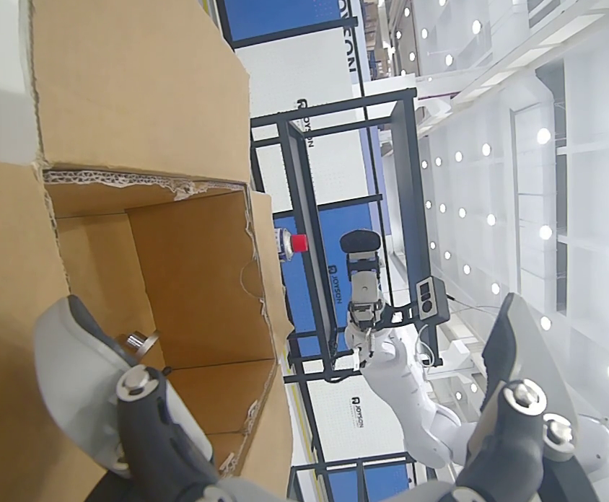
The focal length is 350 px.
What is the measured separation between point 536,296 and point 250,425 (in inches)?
242.78

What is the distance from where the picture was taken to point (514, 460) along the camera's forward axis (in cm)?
6.1

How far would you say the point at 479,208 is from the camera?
6082 mm

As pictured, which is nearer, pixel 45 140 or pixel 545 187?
pixel 45 140

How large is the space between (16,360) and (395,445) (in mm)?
3838

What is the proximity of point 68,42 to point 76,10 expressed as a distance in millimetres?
15

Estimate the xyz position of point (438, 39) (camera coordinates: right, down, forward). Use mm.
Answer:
(2263, -3599, 5880)

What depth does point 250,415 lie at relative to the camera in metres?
0.334

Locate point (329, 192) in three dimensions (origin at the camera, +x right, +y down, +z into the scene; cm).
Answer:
(22.6, -52.5, 316.0)

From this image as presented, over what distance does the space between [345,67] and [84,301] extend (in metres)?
3.067

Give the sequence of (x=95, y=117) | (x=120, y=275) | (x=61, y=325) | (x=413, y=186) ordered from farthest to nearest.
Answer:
1. (x=413, y=186)
2. (x=120, y=275)
3. (x=95, y=117)
4. (x=61, y=325)

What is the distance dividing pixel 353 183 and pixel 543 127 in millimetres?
3565

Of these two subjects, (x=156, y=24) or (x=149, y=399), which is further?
(x=156, y=24)

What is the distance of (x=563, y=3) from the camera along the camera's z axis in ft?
12.681

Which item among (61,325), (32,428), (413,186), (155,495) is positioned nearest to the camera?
(155,495)

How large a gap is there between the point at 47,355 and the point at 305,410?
345.7 cm

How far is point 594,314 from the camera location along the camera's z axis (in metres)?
4.230

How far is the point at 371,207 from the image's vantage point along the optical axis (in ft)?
10.270

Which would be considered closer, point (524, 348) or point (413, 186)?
point (524, 348)

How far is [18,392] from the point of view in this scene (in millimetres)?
112

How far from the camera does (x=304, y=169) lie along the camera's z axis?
119.0cm

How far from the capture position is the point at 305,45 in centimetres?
293.4

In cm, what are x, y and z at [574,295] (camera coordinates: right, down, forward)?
(386.2, 60.9, 449.3)
